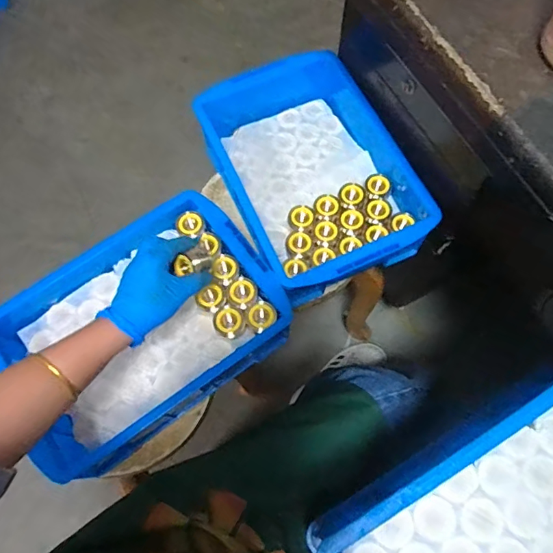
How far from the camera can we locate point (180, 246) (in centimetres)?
52.7

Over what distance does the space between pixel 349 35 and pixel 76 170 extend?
0.92 metres

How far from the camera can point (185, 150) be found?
1.32 m

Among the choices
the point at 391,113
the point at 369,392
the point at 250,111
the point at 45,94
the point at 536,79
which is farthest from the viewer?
the point at 45,94

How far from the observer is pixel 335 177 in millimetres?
712

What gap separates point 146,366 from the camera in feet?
1.90

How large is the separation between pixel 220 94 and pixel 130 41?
960 millimetres

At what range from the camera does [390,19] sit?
18.52 inches

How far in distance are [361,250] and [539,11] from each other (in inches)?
11.83

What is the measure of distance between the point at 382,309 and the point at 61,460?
2.498ft

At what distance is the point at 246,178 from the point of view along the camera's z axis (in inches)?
28.49

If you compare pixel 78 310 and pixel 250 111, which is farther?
pixel 250 111

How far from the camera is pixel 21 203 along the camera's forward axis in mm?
1264

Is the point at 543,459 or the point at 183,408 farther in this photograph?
the point at 183,408

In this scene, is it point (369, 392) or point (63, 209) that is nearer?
point (369, 392)

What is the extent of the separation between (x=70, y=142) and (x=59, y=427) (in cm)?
101.2

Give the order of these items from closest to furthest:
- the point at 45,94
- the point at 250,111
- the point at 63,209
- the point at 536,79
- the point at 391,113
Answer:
the point at 536,79 < the point at 391,113 < the point at 250,111 < the point at 63,209 < the point at 45,94

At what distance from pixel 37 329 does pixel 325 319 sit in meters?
0.65

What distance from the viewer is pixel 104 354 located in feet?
1.44

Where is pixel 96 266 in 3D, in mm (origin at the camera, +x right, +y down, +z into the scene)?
(-249, -13, 621)

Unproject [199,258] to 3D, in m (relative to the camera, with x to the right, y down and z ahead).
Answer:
(-0.092, -0.021, 0.537)

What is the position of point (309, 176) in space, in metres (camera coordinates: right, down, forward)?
(0.051, -0.155, 0.719)

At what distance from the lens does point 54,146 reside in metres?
1.33
